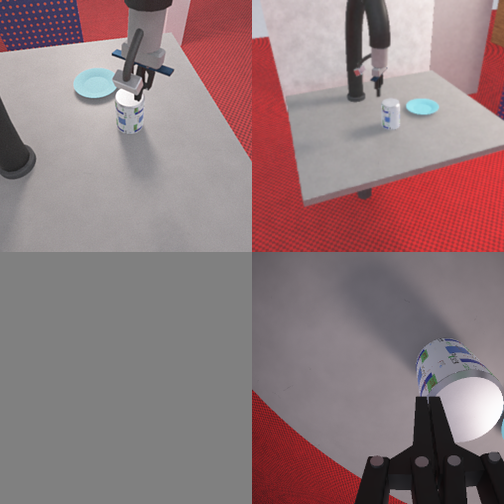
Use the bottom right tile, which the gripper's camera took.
Input: Say the depth of point [502, 319]. In cm, please.
Output: 20.6 centimeters
Input: What's the range from the camera to the can near [460, 388]? In cm, please.
Output: 13.6 centimeters
Input: Measure how far the can near [460, 388] and point [438, 312] are from each other. In cm, please.
Output: 11.8 centimeters
